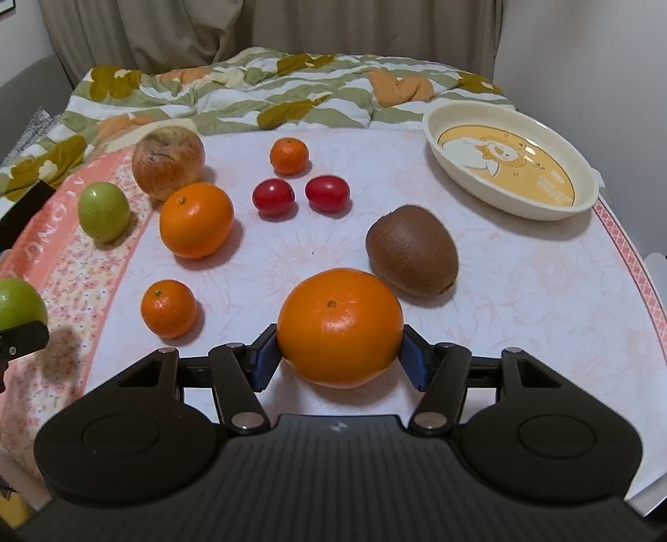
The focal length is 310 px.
**What is the distance between the camera and the pink-and-white cloth at (x=521, y=292)?
[1] 93 mm
[2] 198 mm**
[2]

**Distance of the cream oval dish at (x=510, y=160) from the lens?
[1] 701 mm
[2] 294 mm
[3] 454 mm**
[2]

**Tell me if point (x=394, y=28) is farther away than the brown kiwi at (x=411, y=249).
[1] Yes
[2] No**
[1]

**Does the gap between the lens and point (x=520, y=56) exceed 500 mm?
[1] No
[2] Yes**
[2]

**What is the depth value of point (x=344, y=381)?
[1] 249 mm
[2] 117 mm
[3] 80 mm
[4] 171 mm**
[2]

**Tell me the distance from the viewpoint to point (x=210, y=485).
[1] 21 mm
[2] 37 mm
[3] 11 mm**
[2]

**How far does the brown kiwi at (x=411, y=249) sit from the cream oval dish at (x=510, y=160)?
[1] 212 mm
[2] 401 mm**
[1]

